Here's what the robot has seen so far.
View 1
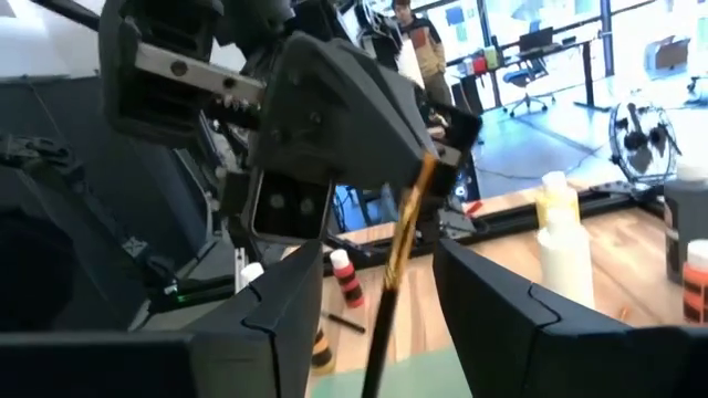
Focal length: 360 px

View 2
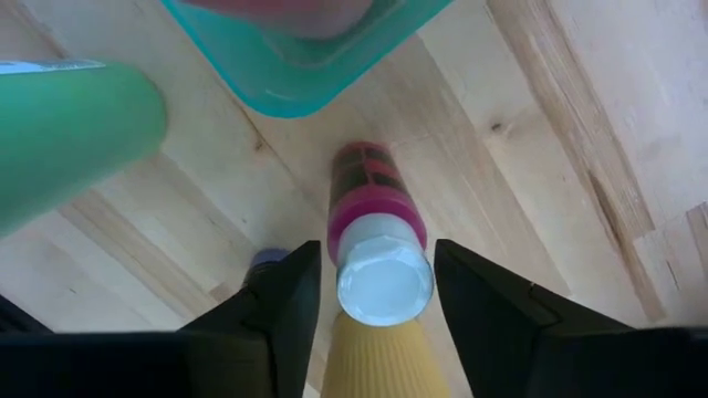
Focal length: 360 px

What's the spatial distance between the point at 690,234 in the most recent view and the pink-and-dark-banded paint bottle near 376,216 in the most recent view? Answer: 216mm
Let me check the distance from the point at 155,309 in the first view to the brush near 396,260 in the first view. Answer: 844mm
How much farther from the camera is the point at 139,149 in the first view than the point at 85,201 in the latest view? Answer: 2784mm
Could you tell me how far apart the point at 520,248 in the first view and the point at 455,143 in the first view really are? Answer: 484mm
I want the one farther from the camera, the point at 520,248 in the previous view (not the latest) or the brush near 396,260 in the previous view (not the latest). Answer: the point at 520,248 in the previous view (not the latest)
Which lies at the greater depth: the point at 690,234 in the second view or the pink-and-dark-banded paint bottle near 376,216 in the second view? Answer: the point at 690,234 in the second view
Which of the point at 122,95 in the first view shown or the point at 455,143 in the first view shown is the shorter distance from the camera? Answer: the point at 122,95 in the first view shown
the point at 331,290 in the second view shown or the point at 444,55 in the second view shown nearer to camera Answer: the point at 444,55 in the second view shown
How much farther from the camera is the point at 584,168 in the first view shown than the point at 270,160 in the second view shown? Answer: 2477mm
